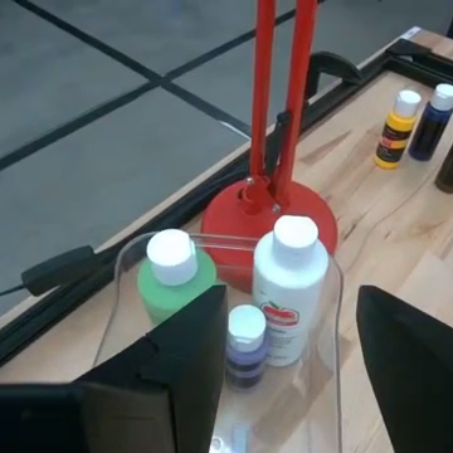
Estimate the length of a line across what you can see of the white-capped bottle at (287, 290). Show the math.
Physical span: about 4.5 cm
Endpoints: (253, 289), (320, 292)
Span in pixels = sqrt((320 - 253)^2 + (292 - 289)^2) = 67 px
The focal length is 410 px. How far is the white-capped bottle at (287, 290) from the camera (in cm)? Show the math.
Depth = focal length * physical span / span in pixels = 410 * 4.5 / 67 = 27.5 cm
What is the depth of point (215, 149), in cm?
187.7
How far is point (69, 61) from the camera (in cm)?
230.0
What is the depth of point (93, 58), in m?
2.332
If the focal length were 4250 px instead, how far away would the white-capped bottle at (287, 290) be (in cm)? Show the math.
Depth = focal length * physical span / span in pixels = 4250 * 4.5 / 67 = 285.4 cm
